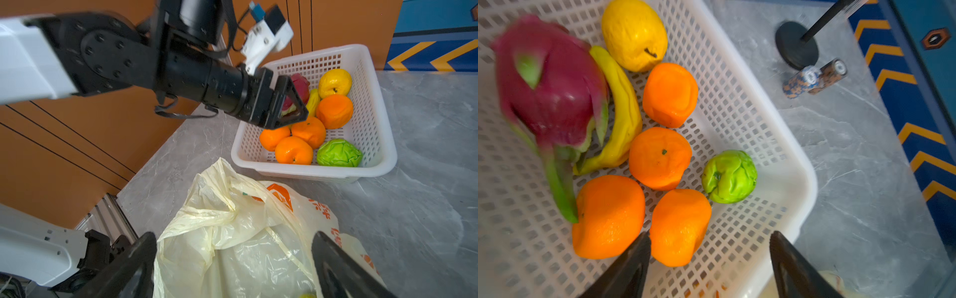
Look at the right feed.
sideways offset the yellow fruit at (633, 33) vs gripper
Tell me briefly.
From here, 3.3 inches to the left.

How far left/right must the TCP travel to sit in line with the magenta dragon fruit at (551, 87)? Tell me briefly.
That's 5.5 inches to the left.

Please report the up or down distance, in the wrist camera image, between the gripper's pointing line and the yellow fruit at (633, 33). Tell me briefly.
You need 4.3 inches up.

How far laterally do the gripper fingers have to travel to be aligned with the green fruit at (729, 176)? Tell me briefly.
It comes to 0.9 inches to the right.

